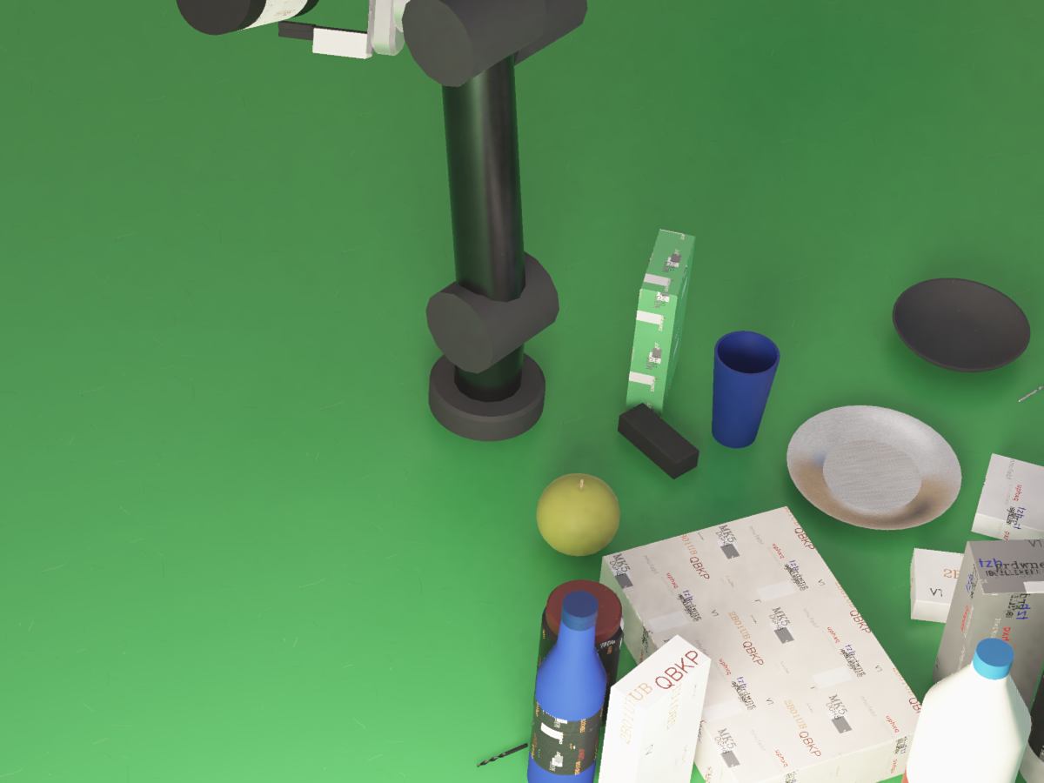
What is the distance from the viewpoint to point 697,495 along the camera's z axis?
2.551 m

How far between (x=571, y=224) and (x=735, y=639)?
66.6cm

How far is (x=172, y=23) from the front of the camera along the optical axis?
120.95 inches

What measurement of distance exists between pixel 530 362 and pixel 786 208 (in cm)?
42.9

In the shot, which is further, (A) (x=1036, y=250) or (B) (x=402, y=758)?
(A) (x=1036, y=250)

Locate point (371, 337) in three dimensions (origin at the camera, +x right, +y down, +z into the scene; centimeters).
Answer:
(-15.9, -5.7, 269.0)

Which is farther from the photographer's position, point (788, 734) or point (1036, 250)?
point (1036, 250)

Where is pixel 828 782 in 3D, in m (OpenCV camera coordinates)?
(0.272, 0.346, 2.268)

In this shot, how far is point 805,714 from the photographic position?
2.279 m

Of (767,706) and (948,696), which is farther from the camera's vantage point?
(767,706)

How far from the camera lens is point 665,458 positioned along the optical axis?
2559 mm

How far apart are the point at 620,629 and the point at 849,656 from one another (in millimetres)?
228

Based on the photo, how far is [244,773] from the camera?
7.432 ft

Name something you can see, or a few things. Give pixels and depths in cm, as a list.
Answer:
- box (998,609): 224.1 cm
- block (658,440): 256.8 cm

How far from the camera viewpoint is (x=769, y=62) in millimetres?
3090

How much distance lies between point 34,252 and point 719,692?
3.079 feet

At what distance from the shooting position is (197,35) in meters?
3.057

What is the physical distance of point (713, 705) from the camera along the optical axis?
89.79 inches
